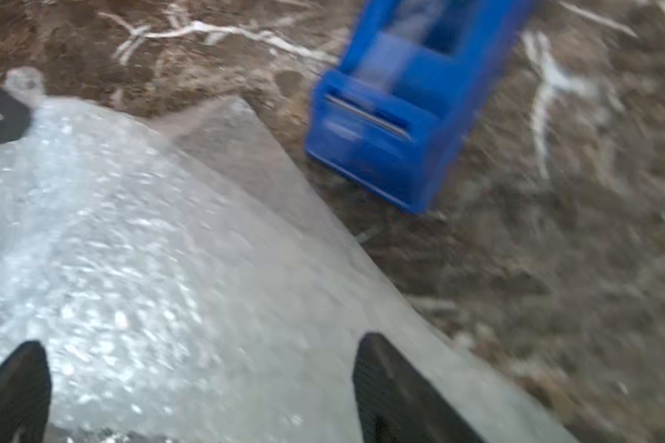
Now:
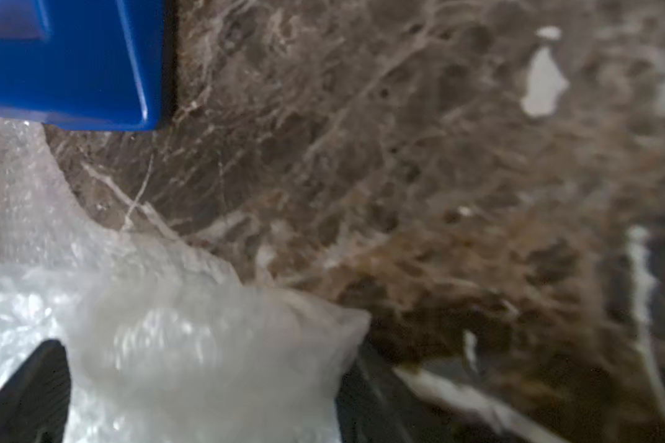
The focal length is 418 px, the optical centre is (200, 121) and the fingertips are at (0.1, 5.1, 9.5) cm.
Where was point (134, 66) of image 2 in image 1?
[435, 173]
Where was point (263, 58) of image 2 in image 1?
[515, 225]
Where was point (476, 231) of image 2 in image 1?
[625, 400]
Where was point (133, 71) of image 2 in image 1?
[433, 175]
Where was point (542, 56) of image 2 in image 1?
out of view
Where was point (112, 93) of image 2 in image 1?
[412, 178]
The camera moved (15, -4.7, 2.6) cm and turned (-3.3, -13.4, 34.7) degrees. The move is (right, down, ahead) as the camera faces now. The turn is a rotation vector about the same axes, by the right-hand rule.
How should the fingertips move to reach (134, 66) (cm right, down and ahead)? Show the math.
In image 1: (435, 173)
Lens distortion: small
With the camera's turn undone = (435, 173) rotated by (3.3, 13.4, -34.7) degrees = (559, -45)
Shift in x = 559 - 134 = 425 px
Pixels from centre = 559 - 200 = 359 px
Depth = (focal length · move right - pixels from centre · move ahead) / shift = (418 · 15 - 359 · 2.6) / 425 = (6270 - 933.4) / 425 = 5336.6 / 425 = 12.6 cm
Right of the camera ≈ -2.0 cm
Down from the camera ≈ -1.5 cm
From the fingertips = (right, down, depth) - fingertips = (-2.0, -1.5, 12.6) - (0.1, 5.1, 9.5) = (-2.1, -6.6, 3.1) cm
Would closing now pinch that exact spot? no
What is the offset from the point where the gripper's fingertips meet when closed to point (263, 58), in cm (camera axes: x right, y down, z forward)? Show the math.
In image 1: (515, 225)
Lens distortion: small
With the camera's turn undone = (515, 225) rotated by (3.3, 13.4, -34.7) degrees = (698, -57)
Shift in x = 698 - 263 = 435 px
Pixels from centre = 698 - 200 = 498 px
Depth = (focal length · move right - pixels from centre · move ahead) / shift = (418 · 15 - 498 · 2.6) / 435 = (6270 - 1294.8) / 435 = 4975.2 / 435 = 11.4 cm
Right of the camera = (x - centre x) · depth / focal length = (263 - 200) · 11.4 / 418 = 1.7 cm
Down from the camera = (y - centre y) · depth / focal length = (58 - 121) · 11.4 / 418 = -1.7 cm
From the fingertips = (right, down, depth) - fingertips = (1.7, -1.7, 11.4) - (0.1, 5.1, 9.5) = (1.6, -6.8, 1.9) cm
Would closing now pinch that exact spot? no
